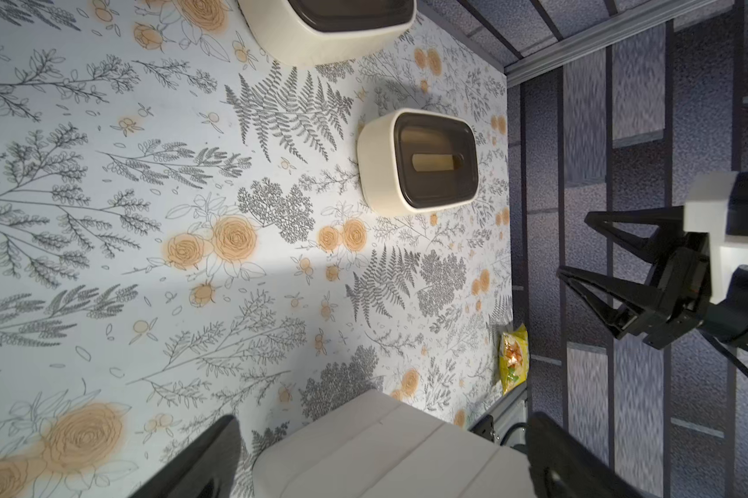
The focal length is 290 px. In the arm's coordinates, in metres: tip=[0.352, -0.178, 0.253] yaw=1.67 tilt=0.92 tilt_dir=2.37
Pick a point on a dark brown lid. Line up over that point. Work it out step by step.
Dark brown lid: at (434, 140)
Where the gripper would land: (193, 334)
Error right in the picture ≈ 0.254 m
Error up in the picture ≈ 0.217 m
Picture right, in the arm's axes = (cos(yaw), sin(yaw)) = (cos(1.67), sin(1.67)) = (-0.099, 0.995)
Picture up, in the arm's axes = (-sin(yaw), cos(yaw)) = (-0.995, -0.099)
Move = error right * picture right + error up * picture up = 0.254 * (-0.099, 0.995) + 0.217 * (-0.995, -0.099) = (-0.241, 0.231) m
Goal = tip + move = (0.352, -0.178) + (-0.241, 0.231) = (0.111, 0.053) m
Distance to move = sqrt((-0.241)^2 + 0.231^2) = 0.334 m
Lined up to begin with (within 0.02 m)? 0.334 >= 0.02, so no
